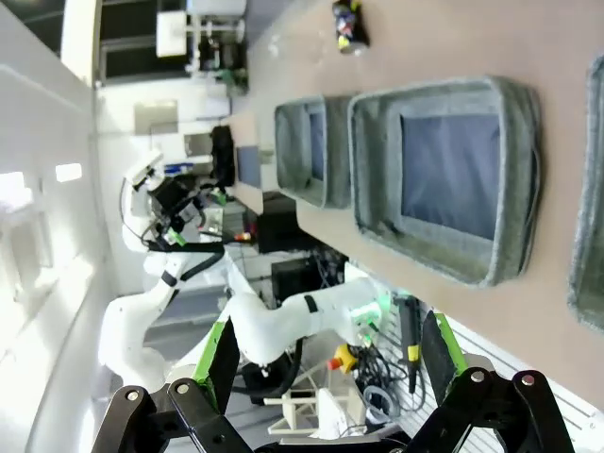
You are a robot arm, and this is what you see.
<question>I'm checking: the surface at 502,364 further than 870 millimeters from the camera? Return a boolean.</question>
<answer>false</answer>
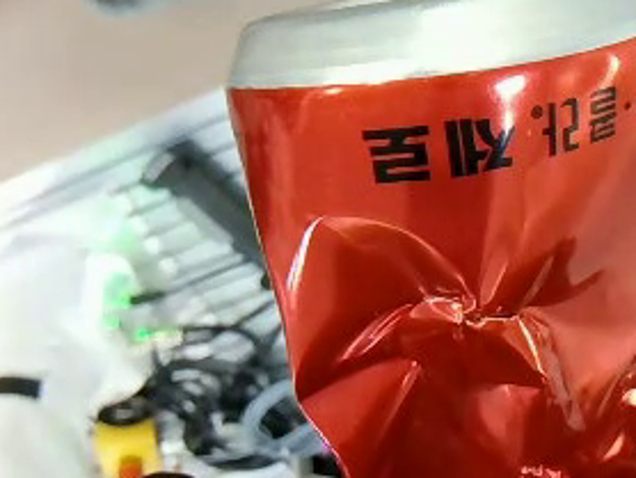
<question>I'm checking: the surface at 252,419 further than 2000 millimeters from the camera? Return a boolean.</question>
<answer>false</answer>
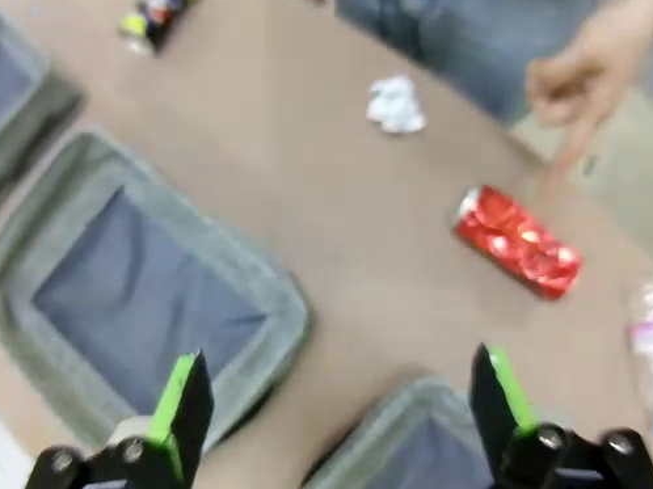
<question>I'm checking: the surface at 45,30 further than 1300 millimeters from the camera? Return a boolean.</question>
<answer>false</answer>
